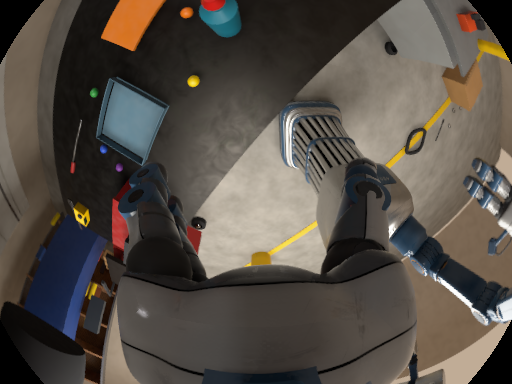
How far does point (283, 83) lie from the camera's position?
0.39 meters

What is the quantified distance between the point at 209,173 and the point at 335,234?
541 millimetres

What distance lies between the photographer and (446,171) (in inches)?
60.89

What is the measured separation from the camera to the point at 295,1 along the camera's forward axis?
0.23 metres

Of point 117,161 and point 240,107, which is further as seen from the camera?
point 117,161

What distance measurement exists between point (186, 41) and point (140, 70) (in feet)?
0.51

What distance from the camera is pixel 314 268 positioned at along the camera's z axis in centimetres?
305.0

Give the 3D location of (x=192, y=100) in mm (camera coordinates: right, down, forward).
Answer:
(-174, -251, 404)

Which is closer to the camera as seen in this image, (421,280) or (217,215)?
(217,215)

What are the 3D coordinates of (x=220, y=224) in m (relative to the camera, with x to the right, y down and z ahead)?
(-0.431, 0.394, 2.035)

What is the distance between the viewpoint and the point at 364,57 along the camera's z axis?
856mm

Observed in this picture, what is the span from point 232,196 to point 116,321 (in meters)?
4.09

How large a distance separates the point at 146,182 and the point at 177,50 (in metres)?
0.45

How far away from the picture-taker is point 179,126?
45.1 centimetres

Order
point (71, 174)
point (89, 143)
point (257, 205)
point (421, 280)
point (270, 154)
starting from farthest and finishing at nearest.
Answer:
point (421, 280) → point (257, 205) → point (270, 154) → point (71, 174) → point (89, 143)

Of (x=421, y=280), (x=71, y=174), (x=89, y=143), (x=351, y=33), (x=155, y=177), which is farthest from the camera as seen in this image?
(x=421, y=280)

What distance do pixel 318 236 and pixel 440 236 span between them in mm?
4784

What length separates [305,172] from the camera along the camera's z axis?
3.217 ft

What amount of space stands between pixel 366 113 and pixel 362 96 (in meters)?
0.16

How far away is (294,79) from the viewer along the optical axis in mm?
377

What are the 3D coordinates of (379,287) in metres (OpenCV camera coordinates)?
(0.031, 0.024, 0.031)

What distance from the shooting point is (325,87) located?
1063mm

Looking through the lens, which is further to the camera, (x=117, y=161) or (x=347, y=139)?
(x=347, y=139)
